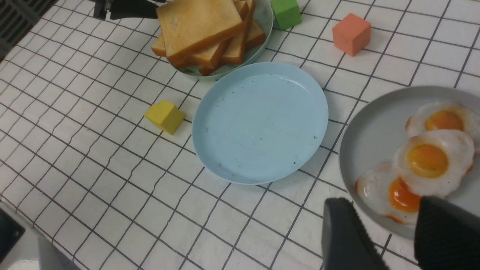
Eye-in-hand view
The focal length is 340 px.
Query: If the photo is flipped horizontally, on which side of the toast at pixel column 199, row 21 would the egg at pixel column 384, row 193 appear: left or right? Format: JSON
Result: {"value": "left"}
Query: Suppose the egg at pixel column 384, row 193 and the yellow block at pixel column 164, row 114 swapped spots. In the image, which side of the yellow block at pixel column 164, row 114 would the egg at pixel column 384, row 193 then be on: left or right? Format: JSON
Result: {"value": "left"}
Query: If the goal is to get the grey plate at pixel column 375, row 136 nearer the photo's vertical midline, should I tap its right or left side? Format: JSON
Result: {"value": "right"}
